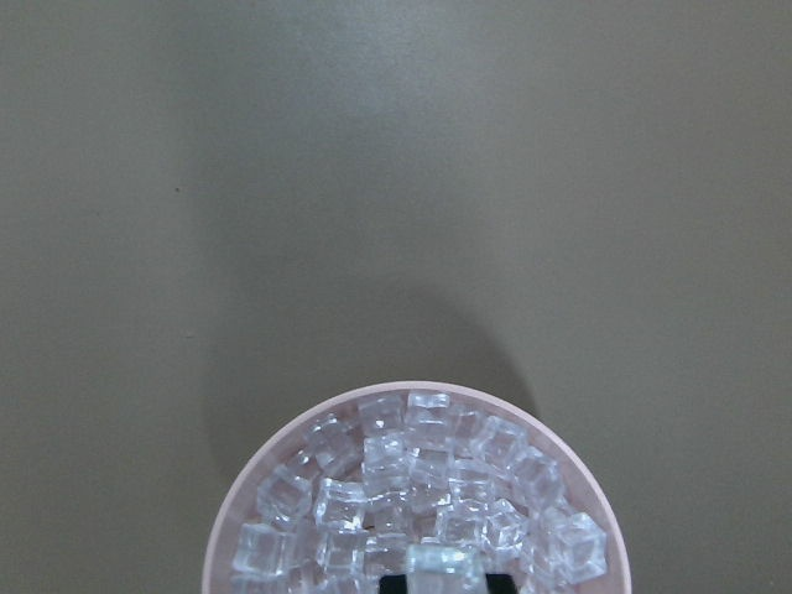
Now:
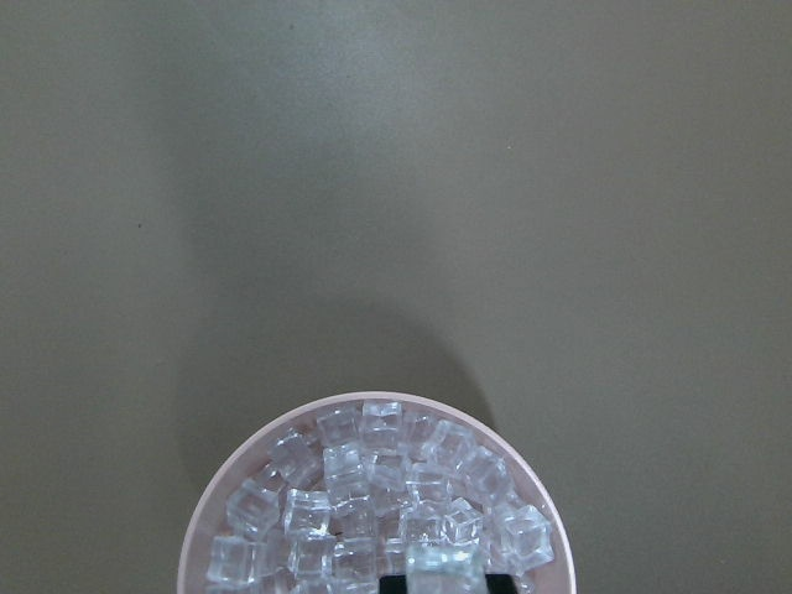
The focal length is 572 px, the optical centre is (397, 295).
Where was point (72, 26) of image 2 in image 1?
out of view
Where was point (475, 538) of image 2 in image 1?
[518, 544]
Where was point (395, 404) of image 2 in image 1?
[443, 395]
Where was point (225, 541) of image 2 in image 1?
[254, 528]
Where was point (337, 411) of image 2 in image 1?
[380, 399]
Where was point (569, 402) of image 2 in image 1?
[621, 405]
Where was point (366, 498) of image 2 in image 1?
[405, 493]
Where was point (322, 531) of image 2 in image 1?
[354, 524]
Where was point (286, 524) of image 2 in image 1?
[318, 514]
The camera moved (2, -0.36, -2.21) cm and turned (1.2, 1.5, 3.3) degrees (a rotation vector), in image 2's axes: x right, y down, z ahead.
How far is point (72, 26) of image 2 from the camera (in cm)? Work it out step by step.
Same point in image 1: out of view, so can't triangulate
Estimated depth ≈ 40.3 cm
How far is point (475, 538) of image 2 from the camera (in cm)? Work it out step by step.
Same point in image 1: (518, 544)
Lens distortion: small
Corrected for the turn = (518, 544) rotated by (-1.2, -1.5, -3.3) degrees = (518, 550)
Parallax in x = 518 − 475 = 43 px
Pixels from centre = 518 − 397 = 121 px
Depth = (focal length × move right − pixels from centre × move ahead) ÷ parallax = (572 × 2 − 121 × (-2.21)) ÷ 43 = (1144 − (-267.41)) ÷ 43 = 1411.41 ÷ 43 = 32.8 cm
